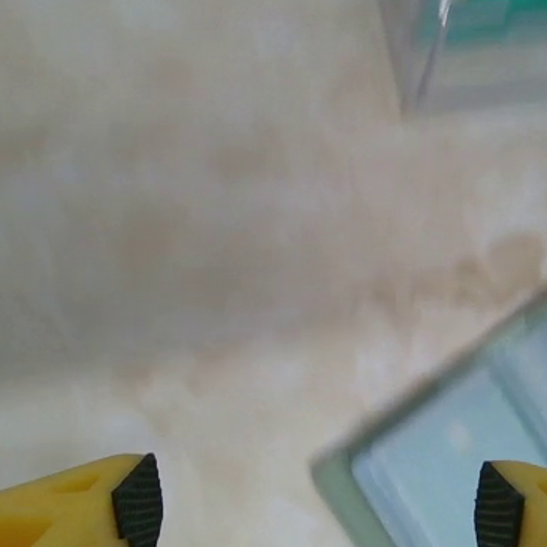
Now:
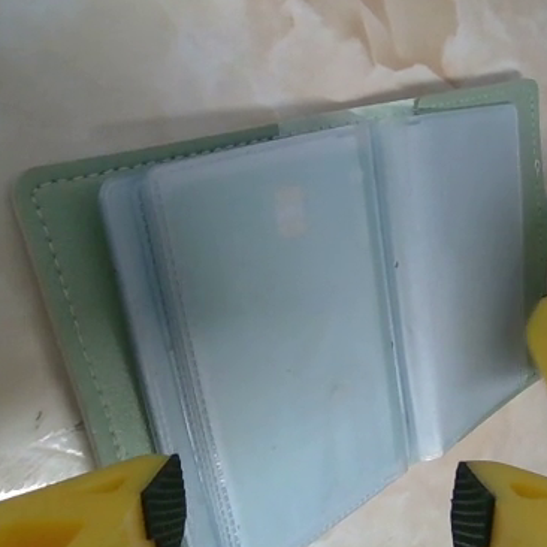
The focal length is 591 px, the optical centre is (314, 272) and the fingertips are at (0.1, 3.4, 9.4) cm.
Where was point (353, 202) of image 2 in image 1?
[495, 410]
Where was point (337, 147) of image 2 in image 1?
[477, 380]
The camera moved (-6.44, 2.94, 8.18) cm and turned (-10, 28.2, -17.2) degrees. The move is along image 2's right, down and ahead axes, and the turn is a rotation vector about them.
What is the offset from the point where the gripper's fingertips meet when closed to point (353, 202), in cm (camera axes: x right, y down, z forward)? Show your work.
Match in image 1: (495, 410)
Lens distortion: small
With the camera's turn undone = (495, 410) rotated by (10, -28.2, 17.2) degrees = (168, 305)
Shift in x = 168 - 353 = -185 px
Pixels from centre = 168 - 314 = -146 px
Depth = (focal length × move right - pixels from centre × move ahead) / shift = (591 × (-6.44) - (-146) × 8.18) / (-185) = (-3806.04 - (-1194.28)) / (-185) = -2611.76 / (-185) = 14.1 cm
Right of the camera = (x - centre x) × depth / focal length = (353 - 314) × 14.1 / 591 = 0.9 cm
Down from the camera = (y - centre y) × depth / focal length = (202 - 272) × 14.1 / 591 = -1.7 cm
Offset = (right, down, depth) - fingertips = (0.9, -1.7, 14.1) - (0.1, 3.4, 9.4) = (0.8, -5.1, 4.7) cm
Between the fingers? no
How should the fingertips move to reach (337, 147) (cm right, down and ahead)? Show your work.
Match in image 1: (477, 380)
Lens distortion: small
With the camera's turn undone = (477, 380) rotated by (10, -28.2, 17.2) degrees = (160, 274)
Shift in x = 160 - 337 = -177 px
Pixels from centre = 160 - 314 = -154 px
Depth = (focal length × move right - pixels from centre × move ahead) / shift = (591 × (-6.44) - (-154) × 8.18) / (-177) = (-3806.04 - (-1259.72)) / (-177) = -2546.32 / (-177) = 14.4 cm
Right of the camera = (x - centre x) × depth / focal length = (337 - 314) × 14.4 / 591 = 0.6 cm
Down from the camera = (y - centre y) × depth / focal length = (147 - 272) × 14.4 / 591 = -3.0 cm
Offset = (right, down, depth) - fingertips = (0.6, -3.0, 14.4) - (0.1, 3.4, 9.4) = (0.5, -6.4, 5.0) cm
Between the fingers? no
